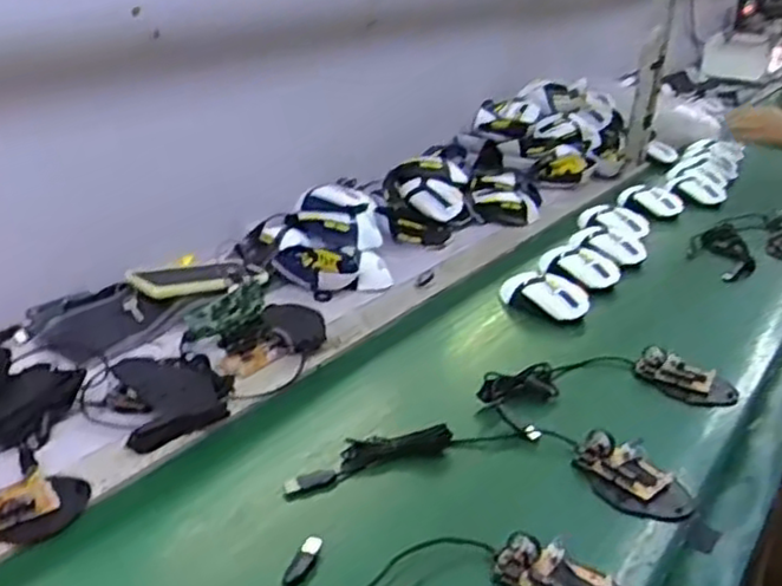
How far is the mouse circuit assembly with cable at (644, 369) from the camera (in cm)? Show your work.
Opposite edges: (493, 408), (716, 371)
True size ≈ 22.9 cm
Apparent size = √((716 − 493)² + (408 − 371)²) = 226 px
Focal length ≈ 830 px
Depth = focal length × true size ÷ apparent size = 830 × 22.9 ÷ 226 = 84.1 cm
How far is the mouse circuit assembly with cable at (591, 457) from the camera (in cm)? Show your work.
Opposite edges: (286, 481), (695, 502)
True size ≈ 35.5 cm
Apparent size = √((695 − 286)² + (502 − 481)²) = 410 px
Depth = focal length × true size ÷ apparent size = 830 × 35.5 ÷ 410 = 71.9 cm
